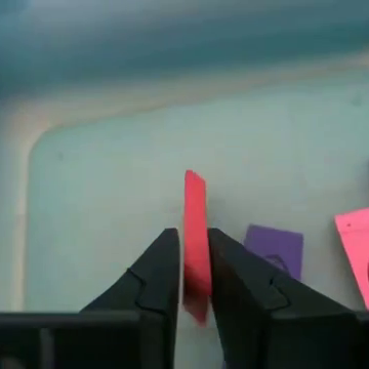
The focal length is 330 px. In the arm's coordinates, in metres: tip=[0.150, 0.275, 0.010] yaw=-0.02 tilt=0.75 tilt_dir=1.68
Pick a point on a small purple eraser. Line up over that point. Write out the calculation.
Small purple eraser: at (275, 251)
Going straight down, the gripper lands at: (193, 245)
Error right in the picture ≈ 0.027 m
Error up in the picture ≈ -0.001 m
Picture right, in the arm's axes = (cos(yaw), sin(yaw)) = (cos(-0.02), sin(-0.02)) = (1.000, -0.020)
Picture up, in the arm's axes = (-sin(yaw), cos(yaw)) = (0.020, 1.000)
Move = error right × picture right + error up × picture up = 0.027 × (1.000, -0.020) + (-0.001) × (0.020, 1.000) = (0.027, -0.002) m
New position = tip + move = (0.150, 0.275) + (0.027, -0.002) = (0.177, 0.273) m
Length of the move = √(0.027² + (-0.002)²) = 0.027 m
Lined up to begin with (within 0.02 m)? 0.027 ≥ 0.02, so no
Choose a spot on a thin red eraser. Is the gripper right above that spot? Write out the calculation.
Thin red eraser: at (196, 236)
Going straight down, the gripper lands at: (193, 245)
Error right in the picture ≈ 0.001 m
Error up in the picture ≈ 0.000 m
Picture right, in the arm's axes = (cos(yaw), sin(yaw)) = (cos(-0.02), sin(-0.02)) = (1.000, -0.020)
Picture up, in the arm's axes = (-sin(yaw), cos(yaw)) = (0.020, 1.000)
Move = error right × picture right + error up × picture up = 0.001 × (1.000, -0.020) + 0.000 × (0.020, 1.000) = (0.001, 0.000) m
New position = tip + move = (0.150, 0.275) + (0.001, 0.000) = (0.151, 0.275) m
Length of the move = √(0.001² + 0.000²) = 0.001 m
Lined up (within 0.02 m)? 0.001 < 0.02, so yes
